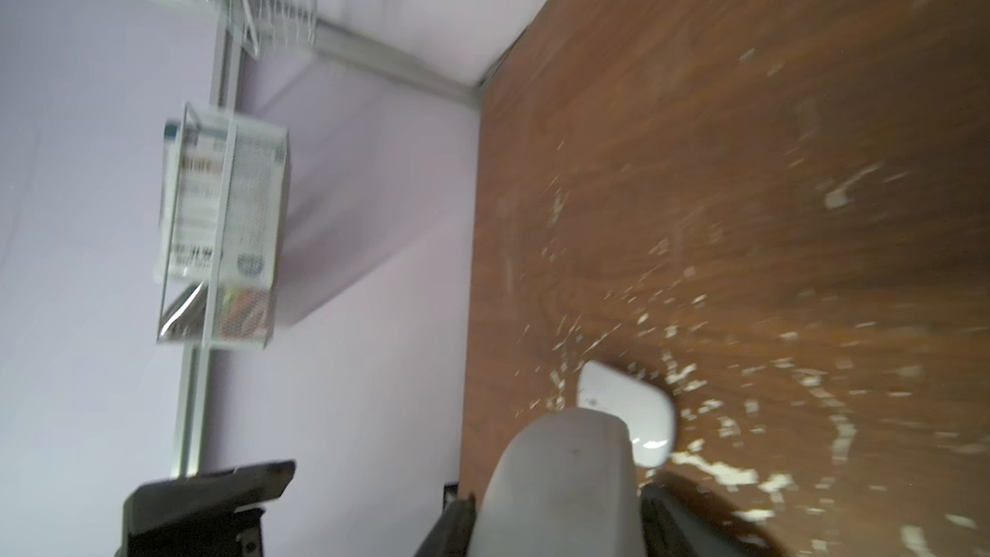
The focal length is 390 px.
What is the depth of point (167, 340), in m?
0.439
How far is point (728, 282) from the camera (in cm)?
24.5
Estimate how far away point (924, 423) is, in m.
0.162
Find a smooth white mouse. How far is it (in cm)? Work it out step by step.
Position in the image: (610, 393)
Opposite edges: (585, 362), (671, 449)
Size in the image = sqrt((671 - 585)^2 + (449 - 362)^2) = 122 px
Real size ≈ 9.8 cm
Depth = focal length * real size / size in the image = 390 * 9.8 / 122 = 31.3 cm
